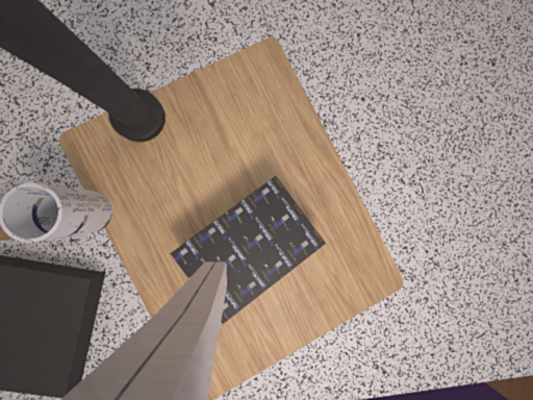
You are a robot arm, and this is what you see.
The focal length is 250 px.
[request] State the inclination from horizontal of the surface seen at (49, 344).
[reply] roughly 0 degrees
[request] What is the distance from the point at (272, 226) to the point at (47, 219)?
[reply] roughly 34 centimeters
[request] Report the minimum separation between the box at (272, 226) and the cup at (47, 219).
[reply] roughly 13 centimeters
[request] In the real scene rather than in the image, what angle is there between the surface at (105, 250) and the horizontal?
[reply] roughly 0 degrees
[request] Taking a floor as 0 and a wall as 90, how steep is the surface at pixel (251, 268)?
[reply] roughly 0 degrees
